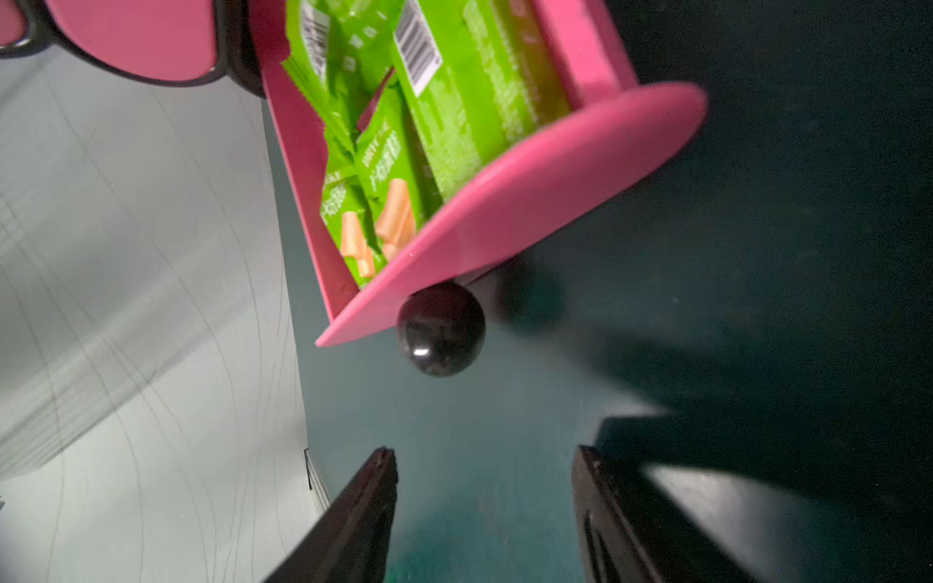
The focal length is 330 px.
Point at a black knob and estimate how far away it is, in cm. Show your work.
Location: (442, 320)
Endpoints: (401, 349), (482, 311)
Span in pixels = sqrt((482 - 401)^2 + (349 - 311)^2) = 89 px
Real span ≈ 2.6 cm
Distance = focal length * real span / span in pixels = 330 * 2.6 / 89 = 9.6 cm
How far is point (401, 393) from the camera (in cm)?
20.6
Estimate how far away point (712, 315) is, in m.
0.07
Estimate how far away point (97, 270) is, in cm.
43.4
